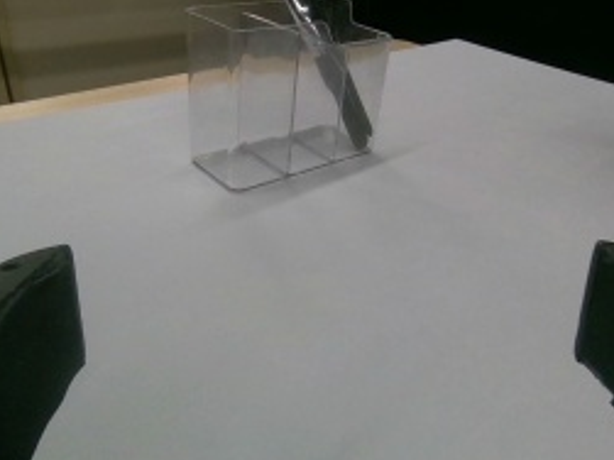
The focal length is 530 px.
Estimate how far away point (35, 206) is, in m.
0.311
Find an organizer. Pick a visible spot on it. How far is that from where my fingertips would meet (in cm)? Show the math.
Where the fingertips would meet: at (322, 265), depth: about 11.4 cm
Organizer: at (284, 86), depth: about 31.7 cm
Forward = object depth - fingertip depth = 31.7 - 11.4 = 20.3 cm
Right of the fingertips: about -0.5 cm
Down from the fingertips: about -9.3 cm
Total distance = sqrt(forward^2 + right^2 + down^2) = sqrt(20.3^2 + (-0.5)^2 + (-9.3)^2) = 22.3 cm
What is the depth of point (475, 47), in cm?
67.3
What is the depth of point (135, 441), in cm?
18.9
